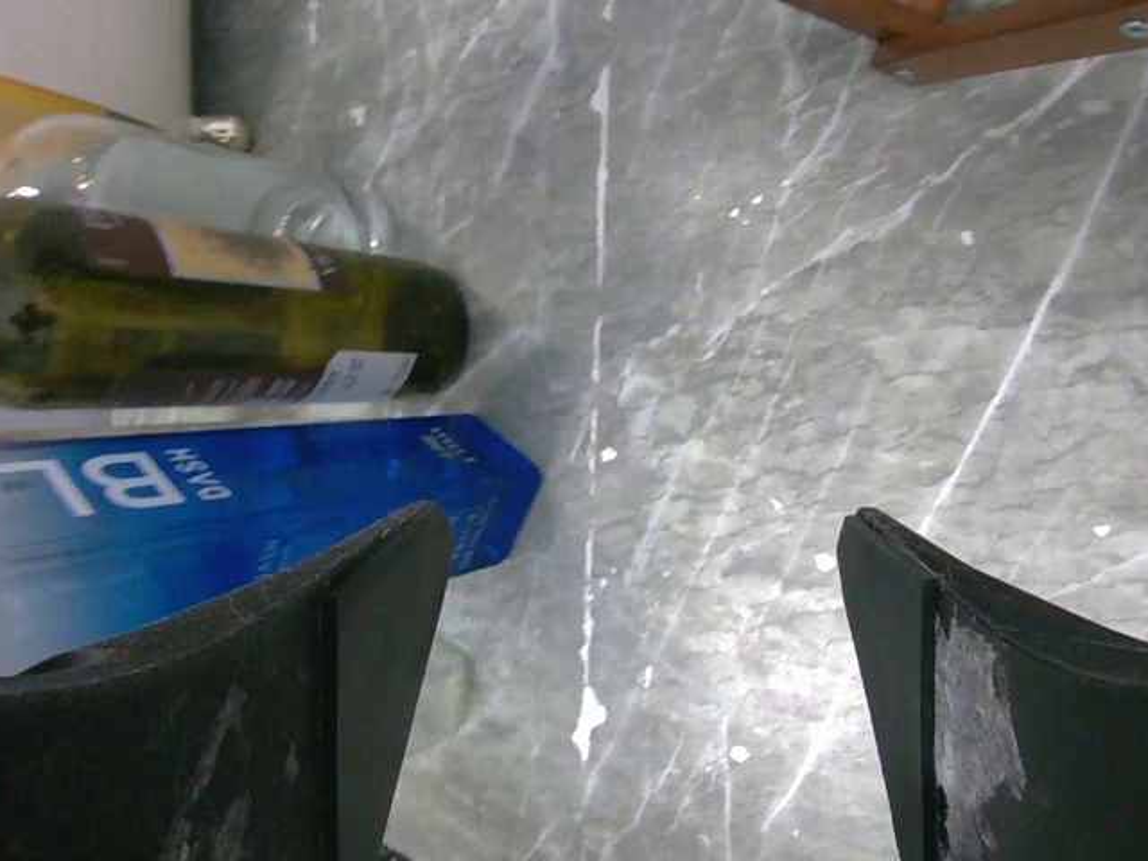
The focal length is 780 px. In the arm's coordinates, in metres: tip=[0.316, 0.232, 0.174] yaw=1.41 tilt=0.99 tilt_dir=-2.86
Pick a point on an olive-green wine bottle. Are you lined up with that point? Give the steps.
Olive-green wine bottle: pixel (70, 305)
Spot straight below the gripper: (904, 471)
Gap right in the picture ≈ -0.225 m
Gap up in the picture ≈ 0.057 m
Picture right, in the arm's axes = (cos(yaw), sin(yaw)) = (cos(1.41), sin(1.41)) = (0.160, 0.987)
Picture up, in the arm's axes = (-sin(yaw), cos(yaw)) = (-0.987, 0.160)
Move = gap right * picture right + gap up * picture up = -0.225 * (0.160, 0.987) + 0.057 * (-0.987, 0.160) = (-0.092, -0.213) m
Target = tip + move = (0.316, 0.232) + (-0.092, -0.213) = (0.224, 0.019) m
Length of the move = sqrt((-0.092)^2 + (-0.213)^2) = 0.232 m
Lined up (within 0.02 m)? 0.232 >= 0.02, so no
